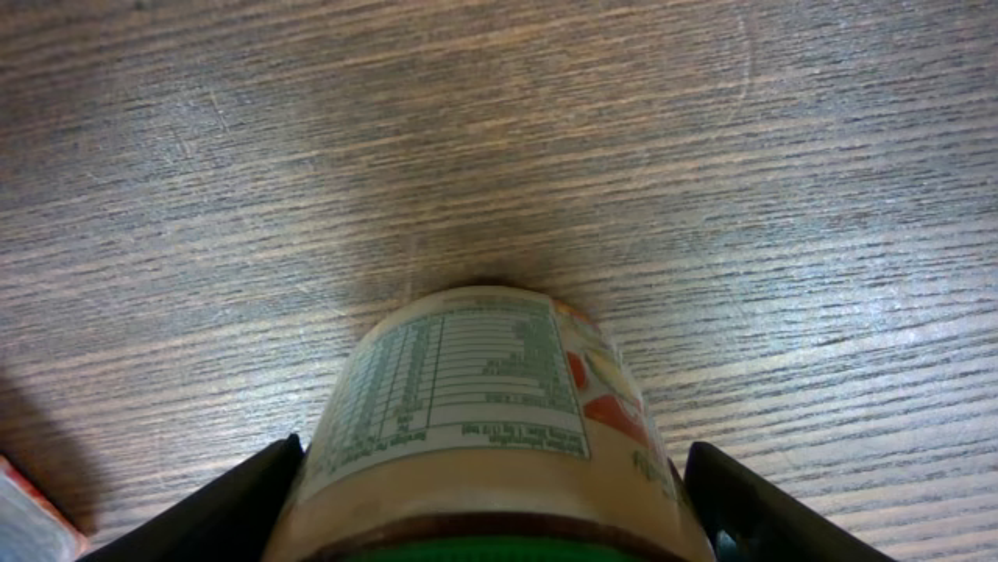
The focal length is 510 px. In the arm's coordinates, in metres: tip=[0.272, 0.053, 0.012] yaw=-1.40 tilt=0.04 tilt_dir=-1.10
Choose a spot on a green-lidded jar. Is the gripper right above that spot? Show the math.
Green-lidded jar: pixel (468, 391)
Where the gripper would land: (489, 385)
Offset right in the picture ≈ -0.004 m
Offset up in the picture ≈ 0.025 m
Picture right, in the arm's axes = (cos(yaw), sin(yaw)) = (cos(-1.40), sin(-1.40)) = (0.170, -0.985)
Picture up, in the arm's axes = (-sin(yaw), cos(yaw)) = (0.985, 0.170)
Move = offset right · picture right + offset up · picture up = -0.004 · (0.170, -0.985) + 0.025 · (0.985, 0.170) = (0.024, 0.008) m
Target = tip + move = (0.272, 0.053) + (0.024, 0.008) = (0.296, 0.061) m
Length of the move = √(0.024² + 0.008²) = 0.025 m
Lined up (within 0.02 m)? 0.025 ≥ 0.02, so no
